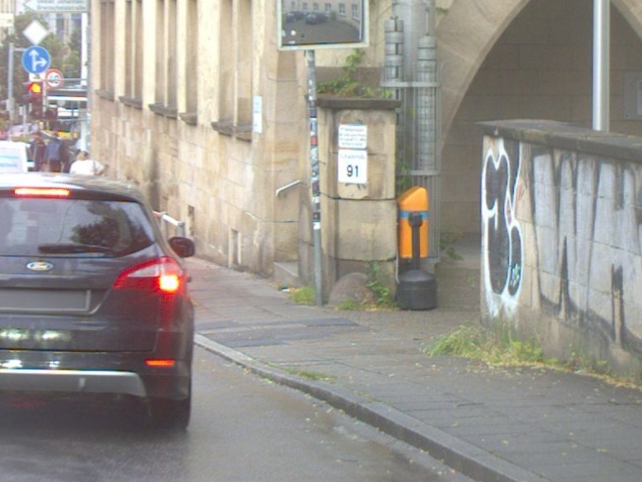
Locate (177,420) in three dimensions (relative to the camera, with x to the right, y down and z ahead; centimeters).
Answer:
(-78, 97, 1529)

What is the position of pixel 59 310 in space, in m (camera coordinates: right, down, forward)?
(-1.40, 0.37, 15.09)

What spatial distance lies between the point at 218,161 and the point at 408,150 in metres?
12.6

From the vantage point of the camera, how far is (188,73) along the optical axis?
46398 mm

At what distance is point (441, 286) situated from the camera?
29.0m

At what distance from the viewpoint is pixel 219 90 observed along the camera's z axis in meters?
42.2

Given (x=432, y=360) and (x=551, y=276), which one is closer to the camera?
(x=551, y=276)

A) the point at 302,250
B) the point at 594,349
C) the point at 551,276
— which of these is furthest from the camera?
the point at 302,250

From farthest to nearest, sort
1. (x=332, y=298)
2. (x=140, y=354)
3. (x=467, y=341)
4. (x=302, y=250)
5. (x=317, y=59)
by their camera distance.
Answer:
(x=302, y=250) → (x=332, y=298) → (x=317, y=59) → (x=467, y=341) → (x=140, y=354)

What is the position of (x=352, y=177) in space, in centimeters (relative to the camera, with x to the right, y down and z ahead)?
(33, -67, 2967)

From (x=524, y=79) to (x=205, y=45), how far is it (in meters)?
9.12

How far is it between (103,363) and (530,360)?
7.07 meters

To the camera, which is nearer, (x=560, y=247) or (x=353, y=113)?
(x=560, y=247)

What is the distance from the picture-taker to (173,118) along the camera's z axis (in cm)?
4777

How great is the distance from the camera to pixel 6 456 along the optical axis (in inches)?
601

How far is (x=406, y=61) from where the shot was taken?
31073mm

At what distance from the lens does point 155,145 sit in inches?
1989

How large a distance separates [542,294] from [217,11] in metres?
21.2

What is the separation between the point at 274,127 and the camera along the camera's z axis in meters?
36.8

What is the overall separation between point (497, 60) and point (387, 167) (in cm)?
277

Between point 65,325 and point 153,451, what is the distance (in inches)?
47.0

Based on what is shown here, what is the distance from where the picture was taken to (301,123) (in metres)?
34.2

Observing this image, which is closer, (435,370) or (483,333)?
(435,370)
